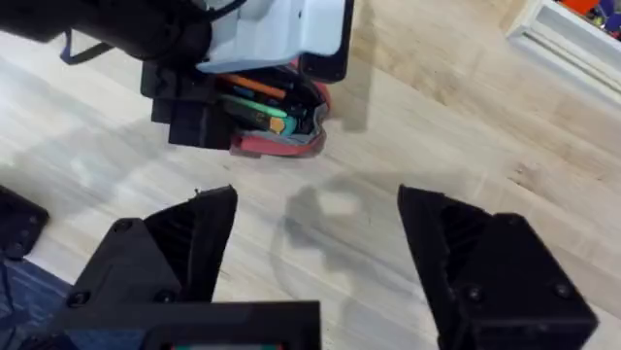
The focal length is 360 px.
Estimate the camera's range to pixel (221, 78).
43.7 cm.
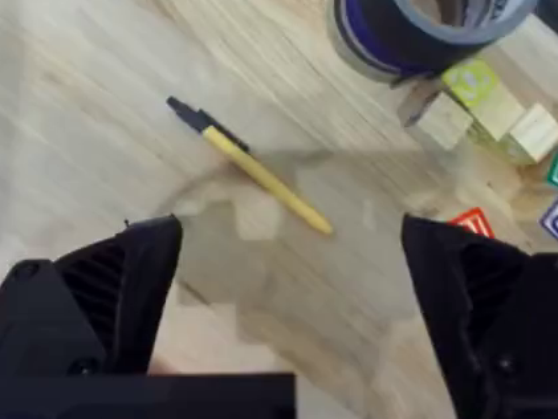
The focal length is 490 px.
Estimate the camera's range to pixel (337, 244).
35.0 cm.
